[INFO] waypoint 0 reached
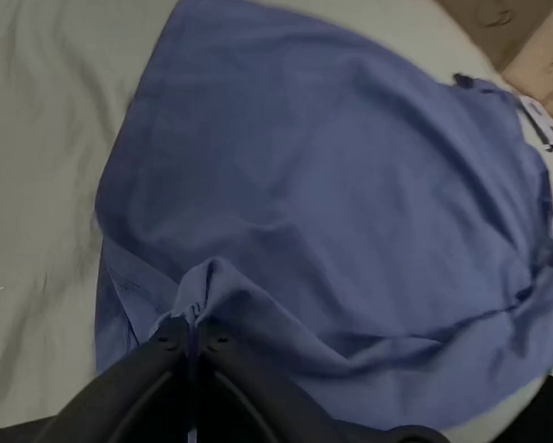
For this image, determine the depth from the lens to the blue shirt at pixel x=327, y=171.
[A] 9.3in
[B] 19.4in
[A] 9.3in
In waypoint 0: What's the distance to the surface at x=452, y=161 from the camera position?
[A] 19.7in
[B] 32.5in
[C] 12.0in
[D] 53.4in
[C] 12.0in
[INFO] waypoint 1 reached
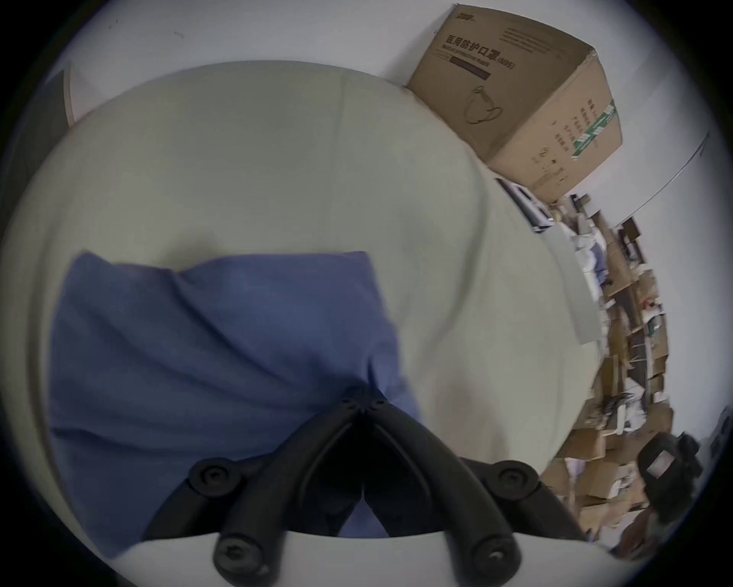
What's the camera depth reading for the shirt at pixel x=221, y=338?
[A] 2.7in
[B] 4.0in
[B] 4.0in
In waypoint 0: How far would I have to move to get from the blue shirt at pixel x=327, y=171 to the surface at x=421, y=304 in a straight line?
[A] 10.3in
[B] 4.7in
[B] 4.7in
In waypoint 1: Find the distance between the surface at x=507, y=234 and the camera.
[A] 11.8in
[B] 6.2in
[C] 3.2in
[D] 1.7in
[A] 11.8in
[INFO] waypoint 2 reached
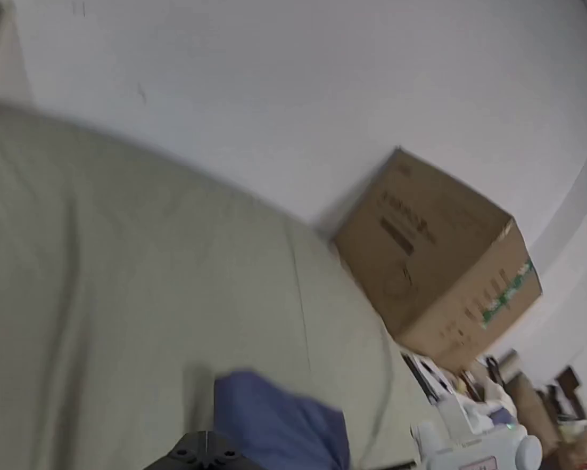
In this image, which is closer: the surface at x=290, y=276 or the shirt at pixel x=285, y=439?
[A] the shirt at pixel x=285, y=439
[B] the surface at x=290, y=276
[A] the shirt at pixel x=285, y=439
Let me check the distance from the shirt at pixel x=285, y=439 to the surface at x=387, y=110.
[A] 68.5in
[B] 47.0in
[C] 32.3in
[B] 47.0in
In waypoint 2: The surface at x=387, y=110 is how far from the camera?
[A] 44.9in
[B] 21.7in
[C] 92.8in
[A] 44.9in
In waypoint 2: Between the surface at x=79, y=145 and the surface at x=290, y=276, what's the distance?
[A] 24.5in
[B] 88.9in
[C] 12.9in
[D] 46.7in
[A] 24.5in
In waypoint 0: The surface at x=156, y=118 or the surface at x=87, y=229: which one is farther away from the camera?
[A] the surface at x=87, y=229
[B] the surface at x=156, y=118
[B] the surface at x=156, y=118
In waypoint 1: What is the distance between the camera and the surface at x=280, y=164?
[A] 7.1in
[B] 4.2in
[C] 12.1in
[A] 7.1in
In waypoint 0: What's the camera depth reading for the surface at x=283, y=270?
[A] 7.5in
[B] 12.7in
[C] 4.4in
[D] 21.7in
[A] 7.5in
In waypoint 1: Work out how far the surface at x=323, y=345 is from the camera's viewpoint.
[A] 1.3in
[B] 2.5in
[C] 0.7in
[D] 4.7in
[D] 4.7in
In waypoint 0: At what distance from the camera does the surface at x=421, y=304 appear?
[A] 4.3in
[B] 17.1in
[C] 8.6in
[C] 8.6in
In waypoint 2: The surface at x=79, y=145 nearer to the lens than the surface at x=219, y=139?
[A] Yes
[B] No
[A] Yes
